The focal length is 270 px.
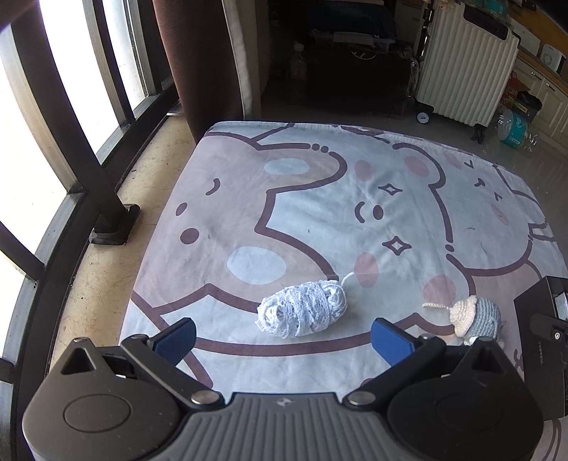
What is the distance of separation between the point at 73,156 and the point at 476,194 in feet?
2.032

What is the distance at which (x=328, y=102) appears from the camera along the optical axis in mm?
748

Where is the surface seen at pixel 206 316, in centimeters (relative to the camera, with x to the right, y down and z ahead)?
(-7.7, 5.8, 25.8)

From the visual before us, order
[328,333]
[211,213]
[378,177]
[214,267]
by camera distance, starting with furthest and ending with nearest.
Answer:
[378,177]
[211,213]
[214,267]
[328,333]

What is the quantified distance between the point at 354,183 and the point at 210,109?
0.971 feet

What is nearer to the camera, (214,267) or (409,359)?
(409,359)

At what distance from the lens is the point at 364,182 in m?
0.353

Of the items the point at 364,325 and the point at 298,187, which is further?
the point at 298,187

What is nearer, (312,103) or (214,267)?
(214,267)

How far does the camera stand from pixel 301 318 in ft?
0.708

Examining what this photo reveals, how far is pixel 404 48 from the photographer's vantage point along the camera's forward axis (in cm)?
67.1

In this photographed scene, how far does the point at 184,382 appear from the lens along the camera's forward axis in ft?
0.219

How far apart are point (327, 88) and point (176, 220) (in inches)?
26.93

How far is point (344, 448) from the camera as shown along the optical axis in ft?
0.143

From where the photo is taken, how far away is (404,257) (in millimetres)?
288

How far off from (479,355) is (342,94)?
870 millimetres

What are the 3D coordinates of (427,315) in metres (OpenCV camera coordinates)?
(0.156, 0.061, 0.251)

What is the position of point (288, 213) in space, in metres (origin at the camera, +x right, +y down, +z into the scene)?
(0.007, -0.057, 0.323)

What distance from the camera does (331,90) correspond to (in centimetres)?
71.3

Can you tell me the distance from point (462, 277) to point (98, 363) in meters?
0.352

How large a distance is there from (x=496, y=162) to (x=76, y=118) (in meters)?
1.226

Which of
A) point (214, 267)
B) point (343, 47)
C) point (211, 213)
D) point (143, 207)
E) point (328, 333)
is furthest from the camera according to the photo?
point (343, 47)

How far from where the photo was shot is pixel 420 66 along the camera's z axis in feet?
2.128
